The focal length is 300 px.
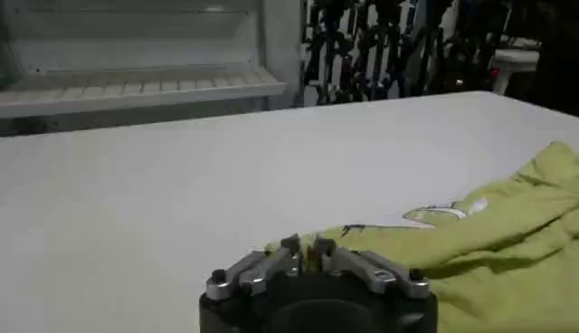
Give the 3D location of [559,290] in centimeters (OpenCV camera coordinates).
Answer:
(21.4, 9.6, 23.6)

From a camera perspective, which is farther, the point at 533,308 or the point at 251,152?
the point at 251,152

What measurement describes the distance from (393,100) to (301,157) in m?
0.377

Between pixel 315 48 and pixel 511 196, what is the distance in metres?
1.108

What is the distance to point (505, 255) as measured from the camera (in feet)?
0.854

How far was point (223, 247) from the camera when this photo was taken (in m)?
0.281

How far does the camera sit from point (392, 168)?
0.421 metres

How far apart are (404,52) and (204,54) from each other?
982 mm

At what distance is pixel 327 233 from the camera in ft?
0.935

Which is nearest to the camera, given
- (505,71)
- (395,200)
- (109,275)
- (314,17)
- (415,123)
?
(109,275)

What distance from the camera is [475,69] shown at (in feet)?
4.751

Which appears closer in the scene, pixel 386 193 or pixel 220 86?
pixel 386 193

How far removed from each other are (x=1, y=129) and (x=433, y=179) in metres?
1.251

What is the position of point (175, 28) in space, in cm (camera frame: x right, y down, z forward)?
(-45.9, -56.8, 118.9)

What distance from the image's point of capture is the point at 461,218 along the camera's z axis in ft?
0.999

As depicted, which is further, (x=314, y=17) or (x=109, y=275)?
(x=314, y=17)

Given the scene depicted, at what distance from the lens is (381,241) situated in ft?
0.892

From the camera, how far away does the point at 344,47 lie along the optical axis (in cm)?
111.5

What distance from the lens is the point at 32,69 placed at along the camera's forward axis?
3.579 ft

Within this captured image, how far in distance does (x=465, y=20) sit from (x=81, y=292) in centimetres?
183.7

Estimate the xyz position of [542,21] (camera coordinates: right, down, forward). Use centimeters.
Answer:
(81.2, -48.0, 95.8)

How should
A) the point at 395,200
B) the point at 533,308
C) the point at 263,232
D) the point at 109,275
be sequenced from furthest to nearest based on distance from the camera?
1. the point at 395,200
2. the point at 263,232
3. the point at 109,275
4. the point at 533,308

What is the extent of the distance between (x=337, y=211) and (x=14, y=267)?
0.996 ft
